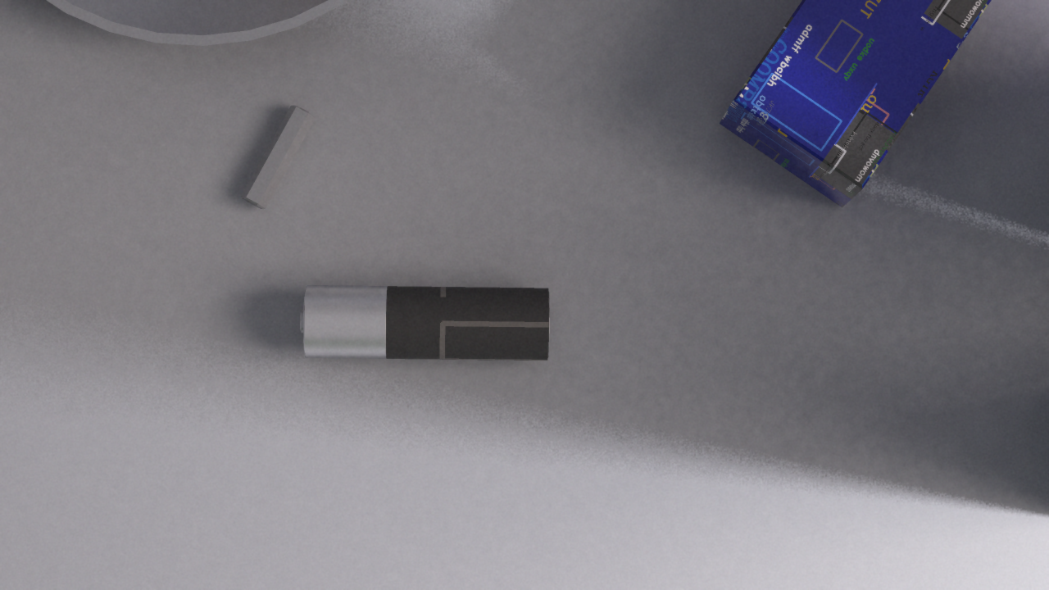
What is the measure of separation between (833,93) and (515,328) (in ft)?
0.364

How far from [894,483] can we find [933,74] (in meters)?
0.120

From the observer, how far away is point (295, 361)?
75.2 centimetres

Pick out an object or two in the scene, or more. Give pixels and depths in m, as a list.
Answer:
- battery [425,323]: 0.733 m

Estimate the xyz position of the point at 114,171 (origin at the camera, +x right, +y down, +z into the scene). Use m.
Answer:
(-0.120, -0.036, 0.757)

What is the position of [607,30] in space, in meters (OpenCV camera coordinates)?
(0.025, -0.078, 0.764)

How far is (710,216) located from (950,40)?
0.088 meters

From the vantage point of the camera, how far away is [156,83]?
2.492 ft

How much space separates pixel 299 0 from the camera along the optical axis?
0.743 meters

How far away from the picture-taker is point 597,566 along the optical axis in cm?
74.9

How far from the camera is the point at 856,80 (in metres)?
0.724

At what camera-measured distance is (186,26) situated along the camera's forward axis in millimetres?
740

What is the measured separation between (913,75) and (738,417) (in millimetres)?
112

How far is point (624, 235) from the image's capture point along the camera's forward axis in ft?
2.488

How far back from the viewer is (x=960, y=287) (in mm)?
759
